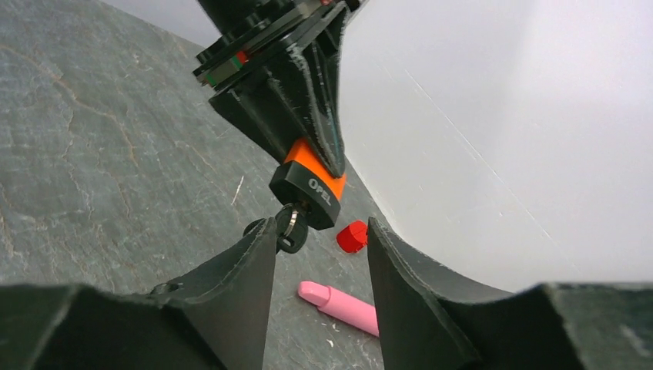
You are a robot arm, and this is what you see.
(1) how far the point at (59,202) from the point at (310,145)
Measure in centimeters. No need to be exact.
Solution: Roughly 24 cm in a straight line.
(2) In this image, which is closer: the point at (134,68) or the point at (35,349)?
Solution: The point at (35,349) sits closer.
(3) I'm trying to figure out how much farther back the point at (36,156) is than the point at (306,113). Any idea in centimeters? No need to be exact.
Solution: Roughly 11 cm farther from the camera.
(4) How far back from the lens is the point at (59,202) in centimeters? No need to be exact.
Solution: Close to 28 cm.
(5) What's the 3D distance the point at (35,349) to the point at (306,113) in centimeters? No need to be exact.
Solution: Best guess: 16 cm.
(6) Quick one: depth of the point at (310,145) in centimeters? No need to be exact.
Solution: Estimated at 19 cm.
(7) what is distance of the point at (489,225) to the camera
Measure in centimeters. No need to be exact.
Solution: Looks like 64 cm.
